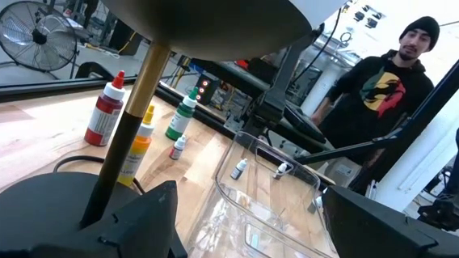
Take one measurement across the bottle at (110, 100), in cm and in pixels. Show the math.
Physical size ≈ 12.7 cm
Opposite edges: (94, 145), (122, 70)
Apparent size = √((122 - 94)² + (145 - 70)²) = 80 px
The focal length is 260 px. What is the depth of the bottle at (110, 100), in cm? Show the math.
Distance from the camera = focal length × physical size / apparent size = 260 × 12.7 / 80 = 41.3 cm
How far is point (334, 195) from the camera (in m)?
0.10
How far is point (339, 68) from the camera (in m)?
3.50
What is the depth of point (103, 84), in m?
0.63
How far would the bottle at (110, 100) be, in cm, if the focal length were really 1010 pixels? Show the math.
Distance from the camera = focal length × physical size / apparent size = 1010 × 12.7 / 80 = 160.3 cm
